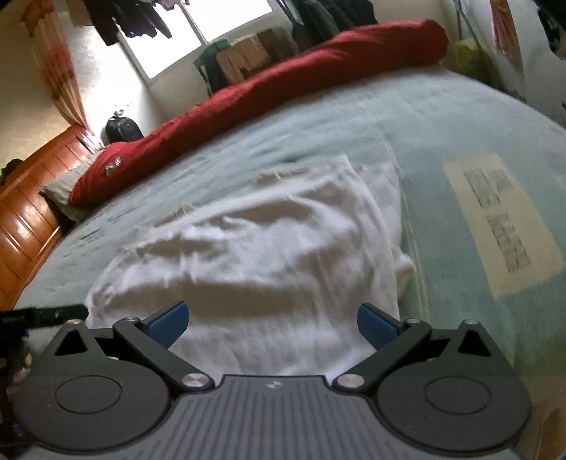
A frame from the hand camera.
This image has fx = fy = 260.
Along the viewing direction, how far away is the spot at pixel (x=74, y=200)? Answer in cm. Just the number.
114.0
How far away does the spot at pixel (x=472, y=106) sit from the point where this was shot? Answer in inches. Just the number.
11.3
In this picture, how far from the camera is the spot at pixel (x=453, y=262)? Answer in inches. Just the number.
6.1
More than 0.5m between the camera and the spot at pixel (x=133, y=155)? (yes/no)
Yes.
